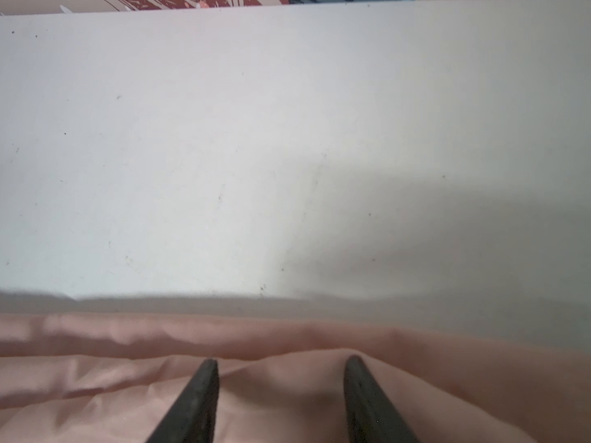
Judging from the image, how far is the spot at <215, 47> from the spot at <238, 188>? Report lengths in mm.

110 millimeters

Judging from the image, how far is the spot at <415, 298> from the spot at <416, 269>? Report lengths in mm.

11 millimeters

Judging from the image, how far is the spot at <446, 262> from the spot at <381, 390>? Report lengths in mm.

62 millimeters

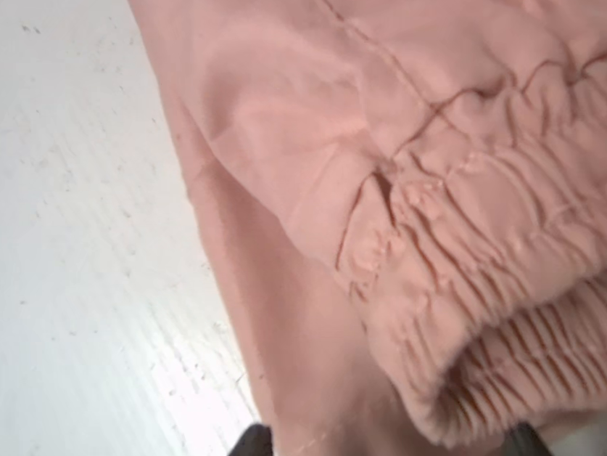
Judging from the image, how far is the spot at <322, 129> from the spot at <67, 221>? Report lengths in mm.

119 millimeters

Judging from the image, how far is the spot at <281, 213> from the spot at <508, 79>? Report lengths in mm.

60 millimeters

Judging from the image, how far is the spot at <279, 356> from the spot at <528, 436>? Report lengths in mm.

68 millimeters

